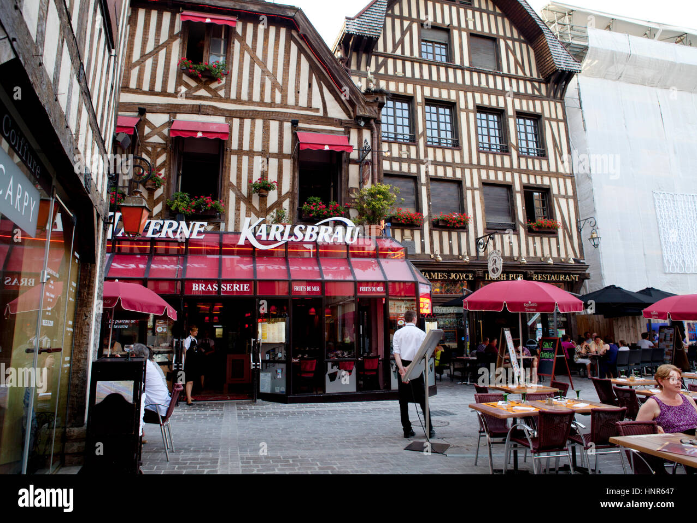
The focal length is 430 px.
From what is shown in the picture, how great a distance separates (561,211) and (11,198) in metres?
15.9

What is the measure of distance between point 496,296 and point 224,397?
6323 millimetres

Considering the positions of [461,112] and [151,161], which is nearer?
[151,161]

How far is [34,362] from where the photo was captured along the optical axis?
11.9 ft

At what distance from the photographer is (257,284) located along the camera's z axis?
9.82 metres

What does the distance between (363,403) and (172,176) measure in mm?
7193

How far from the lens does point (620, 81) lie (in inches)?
685

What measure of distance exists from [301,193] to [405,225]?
346 centimetres

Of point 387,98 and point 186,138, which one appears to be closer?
point 186,138

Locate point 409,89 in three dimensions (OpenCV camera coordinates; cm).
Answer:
(204, -578, 1457)

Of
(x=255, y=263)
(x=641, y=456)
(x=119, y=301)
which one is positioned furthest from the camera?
(x=255, y=263)

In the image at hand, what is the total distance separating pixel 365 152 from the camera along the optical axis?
11.9m

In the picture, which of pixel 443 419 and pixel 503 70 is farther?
pixel 503 70

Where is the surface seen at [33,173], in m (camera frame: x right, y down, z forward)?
(-2.29, -0.64, 3.14)

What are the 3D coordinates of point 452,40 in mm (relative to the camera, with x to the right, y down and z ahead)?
(3687, -7791, 15311)

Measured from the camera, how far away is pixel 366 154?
11.9 metres

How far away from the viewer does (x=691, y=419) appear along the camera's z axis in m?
3.97

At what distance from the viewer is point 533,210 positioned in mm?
15264

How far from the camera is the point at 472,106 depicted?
1505 cm

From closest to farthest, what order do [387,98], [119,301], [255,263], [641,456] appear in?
[641,456], [119,301], [255,263], [387,98]

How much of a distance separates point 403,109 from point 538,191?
5.63 meters

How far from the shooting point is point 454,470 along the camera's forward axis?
4.59 meters

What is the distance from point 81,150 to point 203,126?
729 cm
